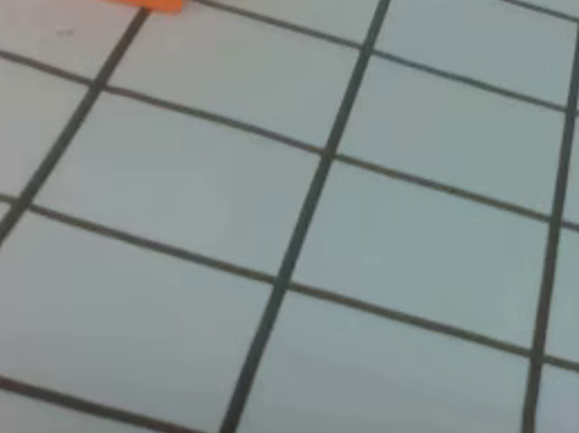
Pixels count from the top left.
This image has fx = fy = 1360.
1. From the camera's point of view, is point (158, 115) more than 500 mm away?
No
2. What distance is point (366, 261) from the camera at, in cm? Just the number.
25.9
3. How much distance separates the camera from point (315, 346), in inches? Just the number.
9.4
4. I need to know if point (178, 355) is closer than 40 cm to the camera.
Yes
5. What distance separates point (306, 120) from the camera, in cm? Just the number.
28.8
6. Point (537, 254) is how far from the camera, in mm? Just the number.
270
